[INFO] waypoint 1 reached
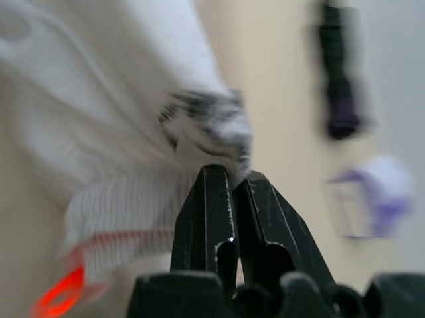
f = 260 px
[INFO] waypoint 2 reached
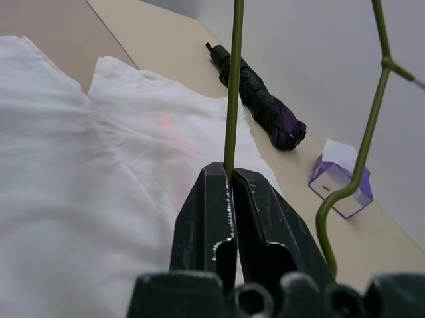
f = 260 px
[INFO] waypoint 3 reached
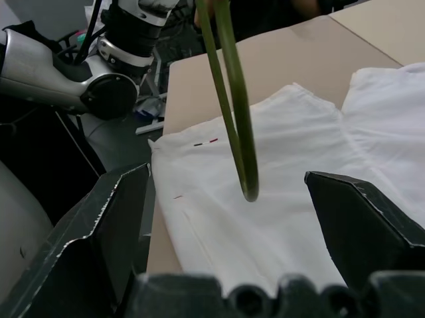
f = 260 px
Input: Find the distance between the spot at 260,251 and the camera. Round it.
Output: 0.24 meters.
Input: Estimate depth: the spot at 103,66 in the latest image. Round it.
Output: 0.31 meters.
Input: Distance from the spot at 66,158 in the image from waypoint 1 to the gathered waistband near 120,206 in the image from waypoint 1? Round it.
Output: 0.04 meters.
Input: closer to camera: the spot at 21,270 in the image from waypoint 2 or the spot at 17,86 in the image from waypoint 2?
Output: The spot at 21,270 in the image from waypoint 2.
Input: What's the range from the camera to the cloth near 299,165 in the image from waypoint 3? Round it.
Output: 0.30 meters.
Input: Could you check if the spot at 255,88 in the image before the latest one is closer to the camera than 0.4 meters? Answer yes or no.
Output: No.
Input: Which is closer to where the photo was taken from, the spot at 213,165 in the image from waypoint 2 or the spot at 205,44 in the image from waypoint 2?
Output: The spot at 213,165 in the image from waypoint 2.
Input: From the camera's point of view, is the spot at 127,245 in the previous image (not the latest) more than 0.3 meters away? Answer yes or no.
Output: No.
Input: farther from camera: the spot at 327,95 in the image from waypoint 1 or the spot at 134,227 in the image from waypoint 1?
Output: The spot at 327,95 in the image from waypoint 1.
